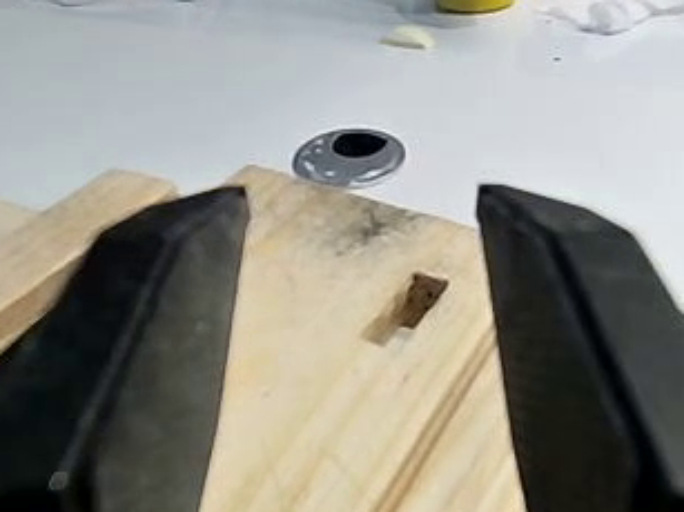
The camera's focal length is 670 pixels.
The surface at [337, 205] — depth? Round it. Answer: 27 centimeters.
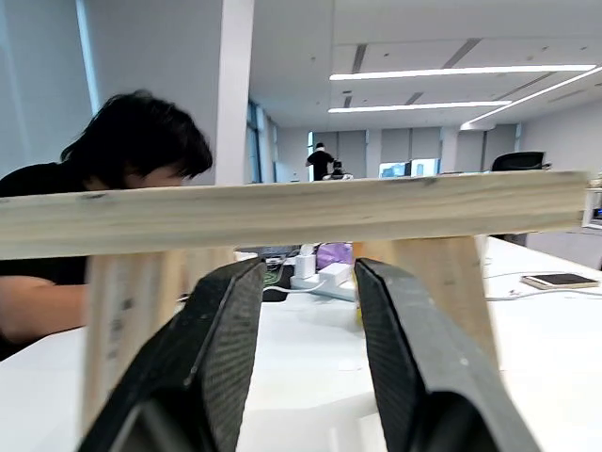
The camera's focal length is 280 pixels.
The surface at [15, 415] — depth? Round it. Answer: 29 centimeters.
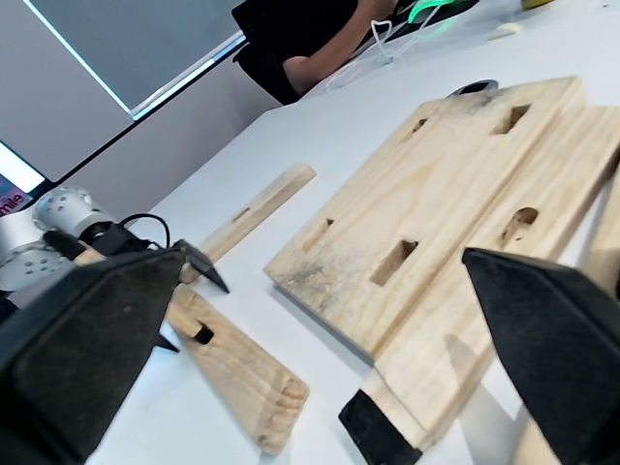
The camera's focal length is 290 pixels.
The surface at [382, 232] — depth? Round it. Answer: 20 centimeters.
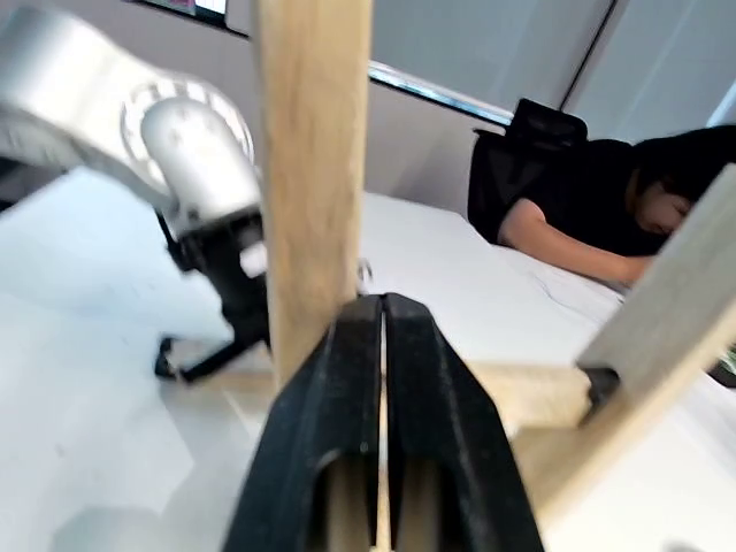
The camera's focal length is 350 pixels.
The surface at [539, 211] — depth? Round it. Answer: 80 centimeters.
